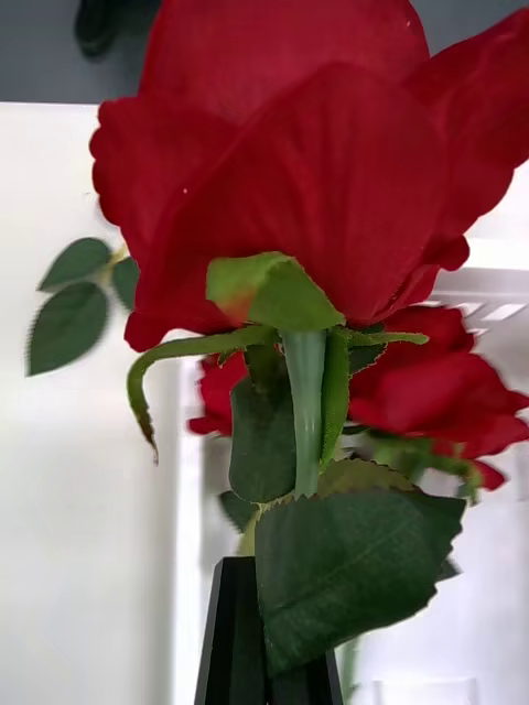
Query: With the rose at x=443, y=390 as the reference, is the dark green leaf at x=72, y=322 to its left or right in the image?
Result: Left.
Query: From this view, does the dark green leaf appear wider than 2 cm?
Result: Yes.
